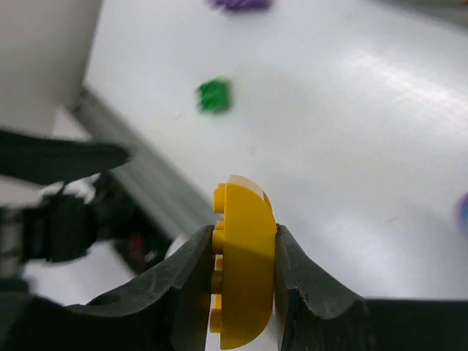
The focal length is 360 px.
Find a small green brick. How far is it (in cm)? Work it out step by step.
Position in the image: (214, 94)
Edge pixels: (213, 79), (216, 113)
Size in pixels = √((216 − 213)² + (113 − 79)²) = 34 px
Actual size ≈ 3.6 cm
Depth = focal length × actual size / size in pixels = 360 × 3.6 / 34 = 38.1 cm
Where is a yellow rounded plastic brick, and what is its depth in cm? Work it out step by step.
Position in the image: (245, 272)
Edge pixels: (238, 346), (246, 179)
Size in pixels = √((246 − 238)² + (346 − 179)²) = 167 px
Actual size ≈ 6.0 cm
Depth = focal length × actual size / size in pixels = 360 × 6.0 / 167 = 12.9 cm
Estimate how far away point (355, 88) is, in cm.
30.8
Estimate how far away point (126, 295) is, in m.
0.076
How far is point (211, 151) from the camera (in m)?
0.424
